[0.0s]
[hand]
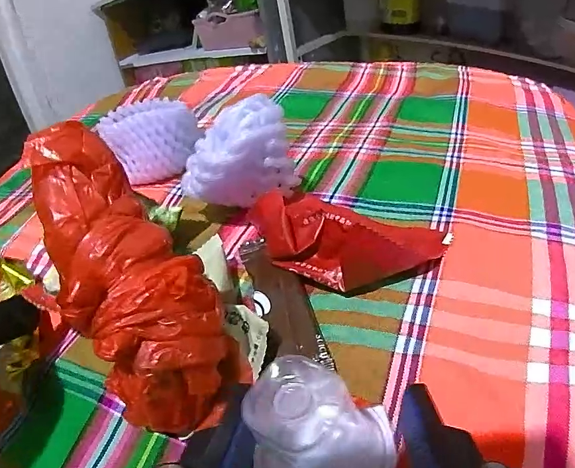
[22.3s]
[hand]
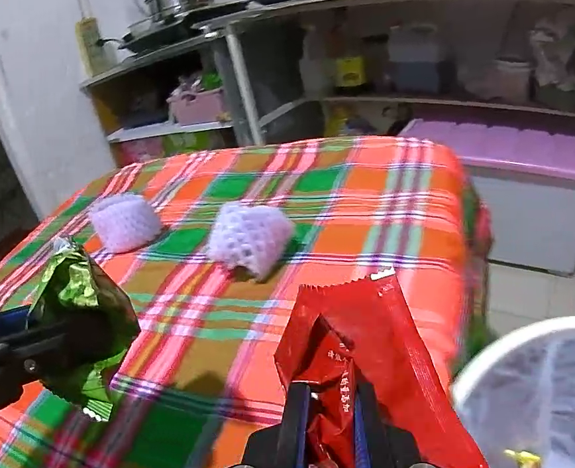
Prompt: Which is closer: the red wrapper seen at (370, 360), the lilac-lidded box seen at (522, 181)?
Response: The red wrapper

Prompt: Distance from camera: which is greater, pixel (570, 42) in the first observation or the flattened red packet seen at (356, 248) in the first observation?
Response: Pixel (570, 42) in the first observation

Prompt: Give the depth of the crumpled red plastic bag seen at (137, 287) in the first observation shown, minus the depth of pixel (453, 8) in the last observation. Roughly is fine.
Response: -90 cm

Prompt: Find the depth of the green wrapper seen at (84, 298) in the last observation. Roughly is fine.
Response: 13 cm

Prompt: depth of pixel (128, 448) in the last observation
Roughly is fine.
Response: 20 cm

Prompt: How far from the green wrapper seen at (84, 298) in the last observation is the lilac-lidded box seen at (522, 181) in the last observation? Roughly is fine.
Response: 92 cm

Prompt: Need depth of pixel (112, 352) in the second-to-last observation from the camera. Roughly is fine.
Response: 12 cm

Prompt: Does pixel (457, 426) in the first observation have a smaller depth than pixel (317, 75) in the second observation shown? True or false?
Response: True

